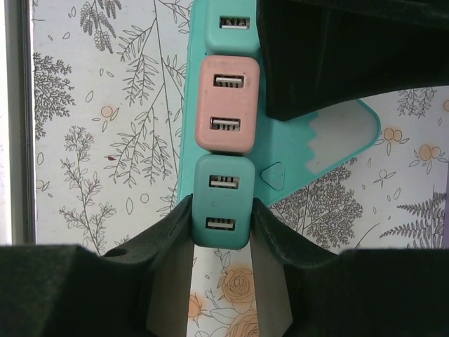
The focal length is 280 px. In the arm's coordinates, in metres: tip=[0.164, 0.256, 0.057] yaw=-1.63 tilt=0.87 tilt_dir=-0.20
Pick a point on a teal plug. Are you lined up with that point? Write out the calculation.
Teal plug: at (223, 184)
Where the gripper would land, going straight down: (222, 202)
Error right in the picture ≈ -0.005 m
Error up in the picture ≈ 0.013 m
Picture right, in the arm's axes = (cos(yaw), sin(yaw)) = (cos(-1.63), sin(-1.63)) = (-0.059, -0.998)
Picture up, in the arm's axes = (-sin(yaw), cos(yaw)) = (0.998, -0.059)
Move = error right × picture right + error up × picture up = -0.005 × (-0.059, -0.998) + 0.013 × (0.998, -0.059) = (0.013, 0.004) m
New position = tip + move = (0.164, 0.256) + (0.013, 0.004) = (0.177, 0.260) m
Distance to move = √(0.013² + 0.004²) = 0.014 m
Lined up (within 0.02 m)? 0.014 < 0.02, so yes
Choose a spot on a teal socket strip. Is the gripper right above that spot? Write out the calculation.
Teal socket strip: at (284, 151)
Where the gripper would land, going straight down: (222, 202)
Error right in the picture ≈ 0.036 m
Error up in the picture ≈ 0.029 m
Picture right, in the arm's axes = (cos(yaw), sin(yaw)) = (cos(-1.63), sin(-1.63)) = (-0.059, -0.998)
Picture up, in the arm's axes = (-sin(yaw), cos(yaw)) = (0.998, -0.059)
Move = error right × picture right + error up × picture up = 0.036 × (-0.059, -0.998) + 0.029 × (0.998, -0.059) = (0.027, -0.038) m
New position = tip + move = (0.164, 0.256) + (0.027, -0.038) = (0.191, 0.218) m
Distance to move = √(0.027² + (-0.038)²) = 0.047 m
Lined up (within 0.02 m)? 0.047 ≥ 0.02, so no
